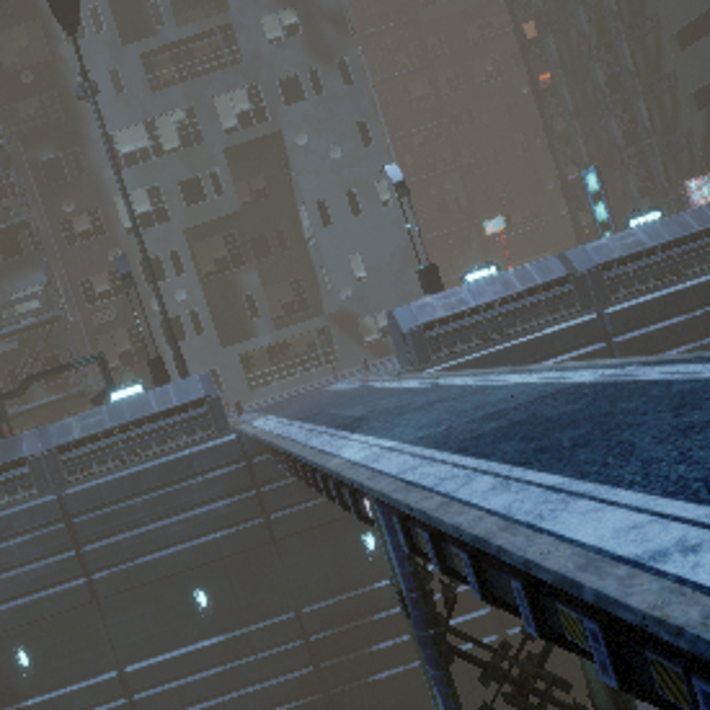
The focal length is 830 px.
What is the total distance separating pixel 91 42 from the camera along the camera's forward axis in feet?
128

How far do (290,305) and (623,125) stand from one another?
19.3 m

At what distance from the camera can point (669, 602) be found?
13.9ft

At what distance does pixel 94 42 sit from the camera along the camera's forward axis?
39.1 meters

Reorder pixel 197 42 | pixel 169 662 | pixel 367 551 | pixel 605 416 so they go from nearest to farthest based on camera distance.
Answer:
pixel 605 416, pixel 169 662, pixel 367 551, pixel 197 42

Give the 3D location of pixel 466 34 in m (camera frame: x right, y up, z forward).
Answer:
(7.62, 24.25, 69.95)

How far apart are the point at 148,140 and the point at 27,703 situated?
26.5m

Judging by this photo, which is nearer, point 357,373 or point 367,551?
point 367,551

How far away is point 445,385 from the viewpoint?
18.4 meters

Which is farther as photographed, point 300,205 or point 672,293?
point 300,205

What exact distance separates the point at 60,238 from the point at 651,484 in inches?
1430

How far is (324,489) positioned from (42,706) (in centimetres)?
1393

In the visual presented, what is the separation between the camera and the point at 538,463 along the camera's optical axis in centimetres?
821

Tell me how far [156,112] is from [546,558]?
38.1 metres

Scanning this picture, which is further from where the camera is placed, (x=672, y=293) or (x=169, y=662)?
(x=672, y=293)

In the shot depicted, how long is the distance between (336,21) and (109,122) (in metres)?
11.8

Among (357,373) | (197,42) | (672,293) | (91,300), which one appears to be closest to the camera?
(672,293)

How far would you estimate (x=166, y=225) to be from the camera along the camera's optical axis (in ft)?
130

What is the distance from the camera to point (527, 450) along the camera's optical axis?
896cm

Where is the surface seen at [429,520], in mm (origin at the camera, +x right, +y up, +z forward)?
(601, -1465, 7383)

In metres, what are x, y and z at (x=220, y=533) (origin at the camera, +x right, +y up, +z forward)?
(-4.30, -5.67, 25.45)

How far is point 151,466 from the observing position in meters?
25.0

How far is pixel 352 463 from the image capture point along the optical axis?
11703 mm
